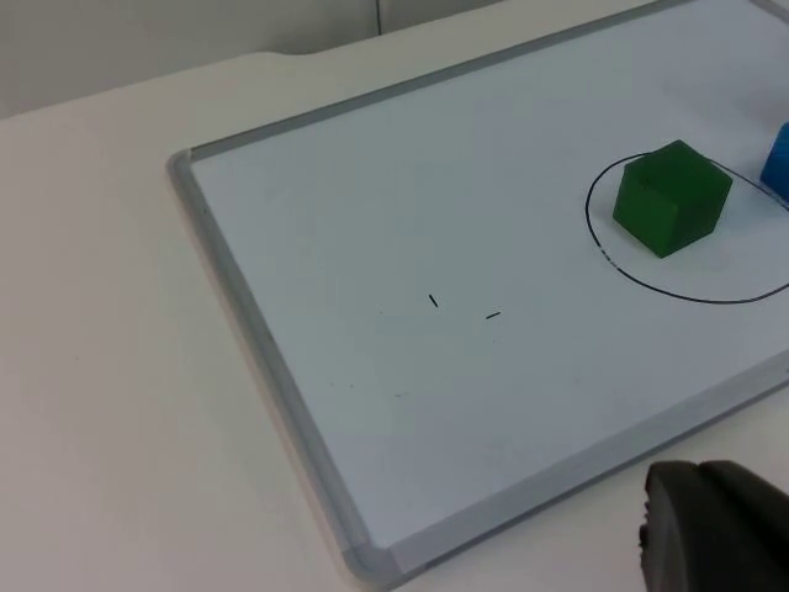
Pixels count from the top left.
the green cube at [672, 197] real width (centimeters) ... 8
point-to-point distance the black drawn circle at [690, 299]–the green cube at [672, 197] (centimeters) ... 7
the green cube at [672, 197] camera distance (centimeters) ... 48
